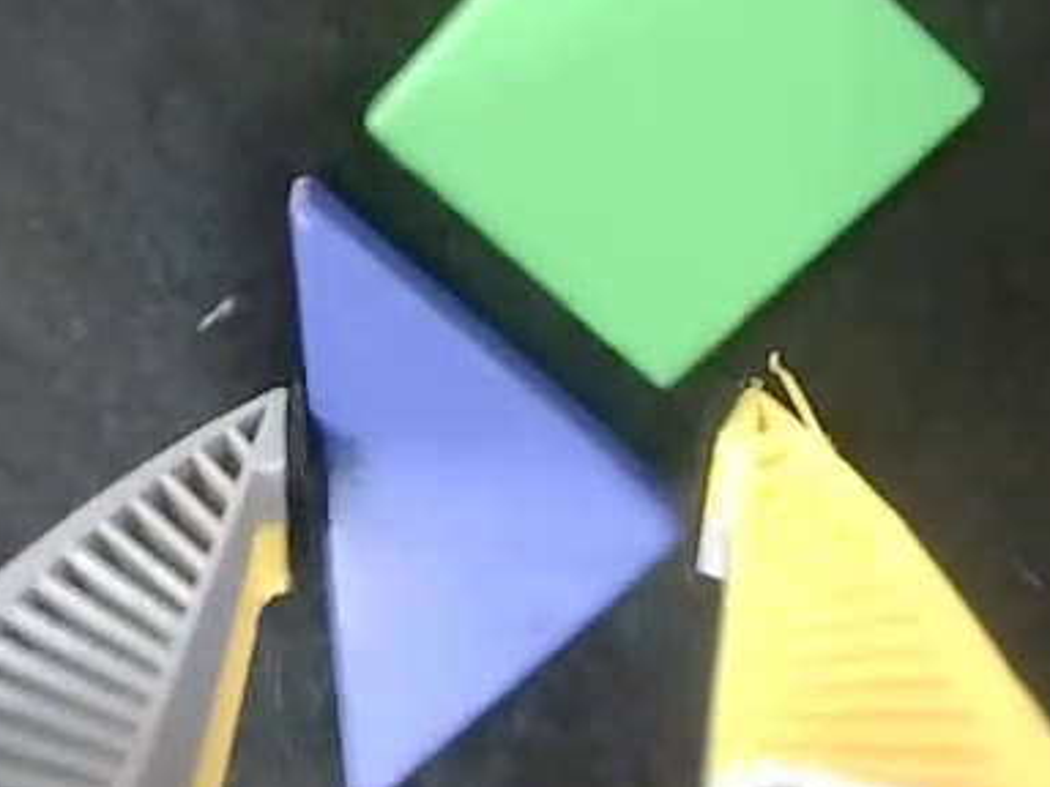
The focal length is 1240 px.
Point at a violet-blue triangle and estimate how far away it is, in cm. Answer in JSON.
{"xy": [447, 506], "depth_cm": 11.1}
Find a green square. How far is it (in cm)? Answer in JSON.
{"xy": [674, 80], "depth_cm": 9.7}
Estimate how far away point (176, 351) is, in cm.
11.6
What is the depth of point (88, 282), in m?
0.114
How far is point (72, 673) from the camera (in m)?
0.088
